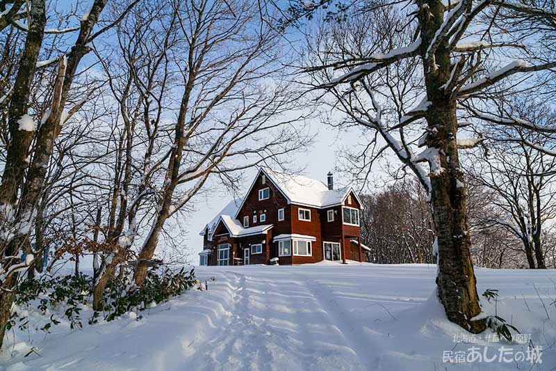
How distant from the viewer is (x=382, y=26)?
9.02 m

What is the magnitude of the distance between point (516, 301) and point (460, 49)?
4389 millimetres

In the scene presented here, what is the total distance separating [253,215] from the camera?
31344mm

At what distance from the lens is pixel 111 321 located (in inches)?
222

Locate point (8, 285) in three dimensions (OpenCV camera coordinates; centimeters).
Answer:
(-303, 112, 374)

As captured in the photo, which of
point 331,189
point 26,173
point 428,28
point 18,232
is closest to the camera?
point 18,232

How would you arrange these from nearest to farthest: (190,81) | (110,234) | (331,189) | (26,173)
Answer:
(26,173), (110,234), (190,81), (331,189)

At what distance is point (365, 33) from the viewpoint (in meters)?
9.46

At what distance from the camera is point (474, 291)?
14.6ft

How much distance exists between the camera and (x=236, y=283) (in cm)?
1024

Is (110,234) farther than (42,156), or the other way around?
(110,234)

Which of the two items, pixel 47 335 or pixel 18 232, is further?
pixel 47 335

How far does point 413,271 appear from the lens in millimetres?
11266

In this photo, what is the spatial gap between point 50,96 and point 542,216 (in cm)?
2585

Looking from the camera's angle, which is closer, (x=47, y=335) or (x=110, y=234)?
(x=47, y=335)

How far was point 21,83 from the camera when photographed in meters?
4.45

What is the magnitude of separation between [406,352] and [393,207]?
34.2 meters

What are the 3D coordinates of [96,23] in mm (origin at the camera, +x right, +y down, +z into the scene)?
(-2775, -2472, 5070)

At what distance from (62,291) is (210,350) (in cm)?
518

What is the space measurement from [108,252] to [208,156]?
149 inches

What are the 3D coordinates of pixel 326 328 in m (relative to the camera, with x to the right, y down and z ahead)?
(0.73, 2.14, 4.96)

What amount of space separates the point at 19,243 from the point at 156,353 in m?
2.04

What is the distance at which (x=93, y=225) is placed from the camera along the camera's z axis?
221 inches
